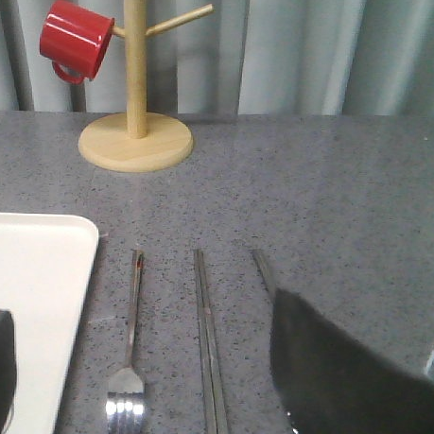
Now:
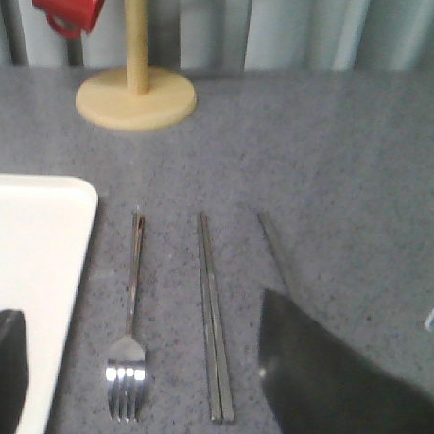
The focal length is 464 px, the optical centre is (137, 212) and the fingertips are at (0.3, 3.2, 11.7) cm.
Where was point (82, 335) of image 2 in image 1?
[83, 368]
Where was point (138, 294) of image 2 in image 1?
[137, 328]
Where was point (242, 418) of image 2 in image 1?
out of view
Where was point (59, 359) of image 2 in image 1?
[60, 390]
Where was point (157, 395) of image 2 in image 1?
[155, 427]
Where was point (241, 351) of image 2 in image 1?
[237, 384]
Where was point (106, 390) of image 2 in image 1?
[106, 421]
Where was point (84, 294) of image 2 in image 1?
[85, 328]
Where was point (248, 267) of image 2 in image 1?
[242, 302]
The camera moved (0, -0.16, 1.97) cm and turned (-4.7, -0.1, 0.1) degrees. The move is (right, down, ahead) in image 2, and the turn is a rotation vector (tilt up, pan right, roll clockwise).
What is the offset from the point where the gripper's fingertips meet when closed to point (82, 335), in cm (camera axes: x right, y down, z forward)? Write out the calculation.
Same point in image 1: (83, 368)
Lens distortion: small
With the camera's turn undone = (83, 368) rotated by (4.7, 0.1, -0.1) degrees = (85, 327)
Shift in y = 327 - 335 = -8 px, too small to triangulate
Depth ≈ 32.5 cm
Right of the camera = (x - centre x) × depth / focal length = (82 - 137) × 32.5 / 464 = -3.9 cm
Down from the camera = (y - centre y) × depth / focal length = (335 - 212) × 32.5 / 464 = 8.6 cm
From the fingertips = (right, down, depth) - fingertips = (-3.9, 8.6, 32.5) - (0.3, 3.2, 11.7) = (-4.2, 5.4, 20.8) cm
Would closing now pinch that exact spot? no
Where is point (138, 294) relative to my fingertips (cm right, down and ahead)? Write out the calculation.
Same point in image 1: (137, 328)
Lens distortion: small
With the camera's turn undone = (137, 328) rotated by (4.7, 0.1, -0.1) degrees = (138, 288)
Shift in y = 288 - 294 = -6 px, too small to triangulate
Depth ≈ 35.0 cm
Right of the camera = (x - centre x) × depth / focal length = (138 - 137) × 35.0 / 464 = 0.1 cm
Down from the camera = (y - centre y) × depth / focal length = (294 - 212) × 35.0 / 464 = 6.2 cm
From the fingertips = (right, down, depth) - fingertips = (0.1, 6.2, 35.0) - (0.3, 3.2, 11.7) = (-0.2, 3.0, 23.3) cm
Would closing now pinch that exact spot? no
